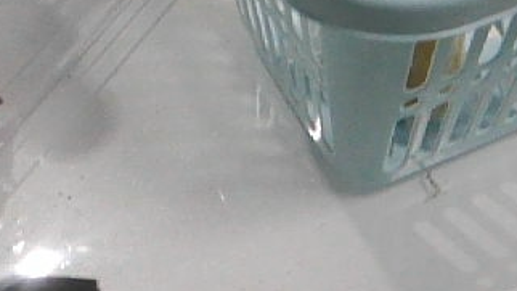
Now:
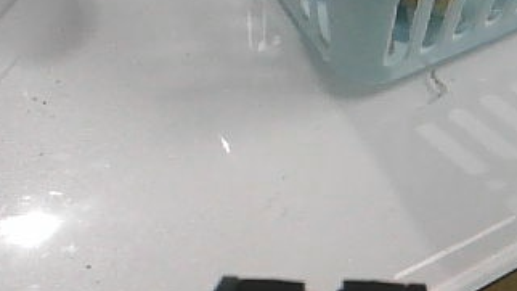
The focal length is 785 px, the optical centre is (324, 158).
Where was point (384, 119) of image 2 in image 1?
[383, 218]
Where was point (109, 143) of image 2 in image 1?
[129, 238]
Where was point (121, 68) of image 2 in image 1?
[140, 164]
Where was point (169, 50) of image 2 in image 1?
[185, 148]
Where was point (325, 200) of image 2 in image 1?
out of view
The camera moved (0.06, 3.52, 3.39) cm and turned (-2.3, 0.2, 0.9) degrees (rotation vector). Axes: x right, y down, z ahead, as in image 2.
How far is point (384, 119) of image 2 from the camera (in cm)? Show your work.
Same point in image 1: (383, 218)
Lens distortion: small
Without the rotation = (383, 218) rotated by (2.3, -0.2, -0.9) degrees = (381, 185)
Shift in y = 185 - 119 = 66 px
Pixels from centre = 185 - 158 = 27 px
Depth = (focal length · move down - pixels from centre · move ahead) / shift = (785 · 3.52 - 27 · 3.39) / 66 = (2763.2 - 91.53) / 66 = 2671.67 / 66 = 40.5 cm
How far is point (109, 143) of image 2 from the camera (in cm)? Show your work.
Same point in image 1: (129, 238)
Lens distortion: small
Without the rotation = (129, 238) rotated by (2.3, -0.2, -0.9) degrees = (128, 209)
Shift in y = 209 - 143 = 66 px
Pixels from centre = 209 - 158 = 51 px
Depth = (focal length · move down - pixels from centre · move ahead) / shift = (785 · 3.52 - 51 · 3.39) / 66 = (2763.2 - 172.89) / 66 = 2590.31 / 66 = 39.2 cm
